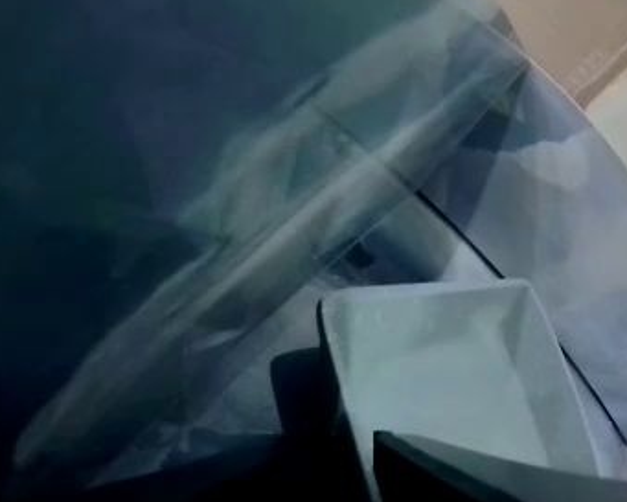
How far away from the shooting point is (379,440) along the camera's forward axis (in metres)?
0.079

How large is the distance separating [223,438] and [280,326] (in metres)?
0.055

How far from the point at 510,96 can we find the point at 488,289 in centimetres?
13.0

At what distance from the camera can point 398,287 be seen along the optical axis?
11.7 cm

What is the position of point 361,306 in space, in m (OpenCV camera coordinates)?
(0.019, 0.022, 0.110)

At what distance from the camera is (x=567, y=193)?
14.8 centimetres

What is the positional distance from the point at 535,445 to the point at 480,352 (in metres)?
0.079

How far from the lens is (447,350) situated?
0.140 metres

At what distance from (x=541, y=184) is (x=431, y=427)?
17.8 centimetres

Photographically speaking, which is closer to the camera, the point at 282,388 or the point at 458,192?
the point at 282,388

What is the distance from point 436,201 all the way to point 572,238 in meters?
0.112

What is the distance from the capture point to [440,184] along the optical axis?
21.4cm

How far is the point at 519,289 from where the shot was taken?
148 mm

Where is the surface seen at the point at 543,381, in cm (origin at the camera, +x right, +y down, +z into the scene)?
(14.8, 8.0, 13.0)

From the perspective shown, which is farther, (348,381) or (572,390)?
(572,390)

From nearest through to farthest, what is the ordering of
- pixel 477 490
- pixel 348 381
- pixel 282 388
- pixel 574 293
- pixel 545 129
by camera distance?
1. pixel 477 490
2. pixel 348 381
3. pixel 282 388
4. pixel 545 129
5. pixel 574 293

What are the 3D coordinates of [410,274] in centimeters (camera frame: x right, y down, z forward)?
(6.4, 1.5, 17.6)

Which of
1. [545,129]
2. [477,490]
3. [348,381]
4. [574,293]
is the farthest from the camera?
[574,293]

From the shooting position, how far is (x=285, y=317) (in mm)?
129

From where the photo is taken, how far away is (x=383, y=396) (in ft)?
0.396

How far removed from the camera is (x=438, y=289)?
4.85 inches

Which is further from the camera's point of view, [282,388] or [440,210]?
[440,210]

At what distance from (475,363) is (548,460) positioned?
0.095 meters
